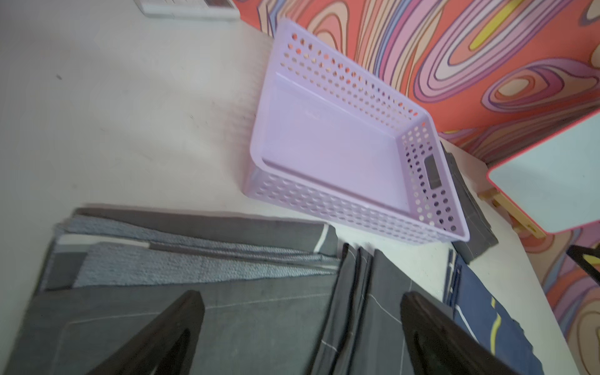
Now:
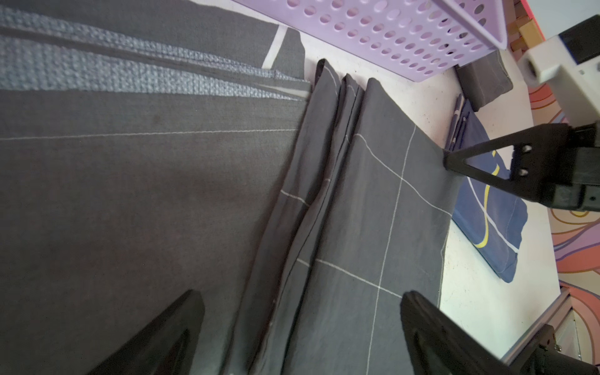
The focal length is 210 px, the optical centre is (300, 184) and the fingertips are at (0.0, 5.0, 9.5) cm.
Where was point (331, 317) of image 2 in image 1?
out of view
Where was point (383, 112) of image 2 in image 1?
[387, 273]
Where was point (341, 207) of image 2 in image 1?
[361, 355]
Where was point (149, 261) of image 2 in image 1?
out of view
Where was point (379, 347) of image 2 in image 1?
out of view
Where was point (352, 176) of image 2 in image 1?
[367, 328]
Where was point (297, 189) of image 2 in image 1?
[331, 340]
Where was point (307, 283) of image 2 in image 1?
out of view
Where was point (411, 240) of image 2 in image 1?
out of view
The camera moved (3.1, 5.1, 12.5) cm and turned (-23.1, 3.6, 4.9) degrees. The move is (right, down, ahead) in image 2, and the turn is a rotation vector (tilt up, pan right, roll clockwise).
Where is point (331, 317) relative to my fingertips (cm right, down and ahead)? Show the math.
In image 1: out of view, so can't triangulate
Depth ~ 15.0 cm
Right of the camera ~ 2.3 cm
Down from the camera ~ 8.9 cm
From the fingertips = (right, down, depth) - fingertips = (2.3, 8.9, 15.0) - (0.0, 5.0, 9.5) = (2.3, 3.9, 5.5) cm
Between the fingers? no
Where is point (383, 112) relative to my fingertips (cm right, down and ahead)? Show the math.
In image 1: (387, 273)
Lens distortion: small, but non-square pixels can throw off triangulation
Depth ~ 20.5 cm
Right of the camera ~ 8.2 cm
Down from the camera ~ -6.6 cm
From the fingertips = (right, down, depth) - fingertips = (8.2, -6.6, 20.5) - (0.0, 5.0, 9.5) = (8.2, -11.6, 11.0) cm
Between the fingers? no
